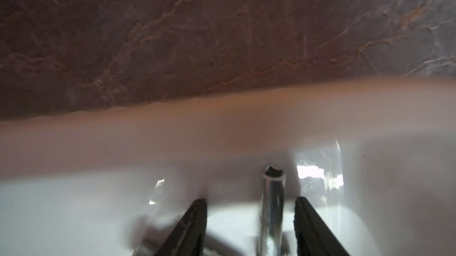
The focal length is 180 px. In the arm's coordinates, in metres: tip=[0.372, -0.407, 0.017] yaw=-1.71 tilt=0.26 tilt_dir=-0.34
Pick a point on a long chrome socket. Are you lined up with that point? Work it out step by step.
Long chrome socket: pixel (271, 212)
Spot straight below the gripper: (250, 205)
Error right in the image ~ 0.011 m
Error up in the image ~ -0.001 m
Image right, in the arm's axes = (cos(yaw), sin(yaw)) = (cos(-1.71), sin(-1.71)) = (-0.139, -0.990)
Image up, in the arm's axes = (-sin(yaw), cos(yaw)) = (0.990, -0.139)
Move = error right * image right + error up * image up = 0.011 * (-0.139, -0.990) + (-0.001) * (0.990, -0.139) = (-0.003, -0.011) m
New position = tip + move = (0.372, -0.407) + (-0.003, -0.011) = (0.369, -0.418) m
Distance to move = sqrt((-0.003)**2 + (-0.011)**2) = 0.011 m
Lined up (within 0.02 m)? 0.011 < 0.02, so yes
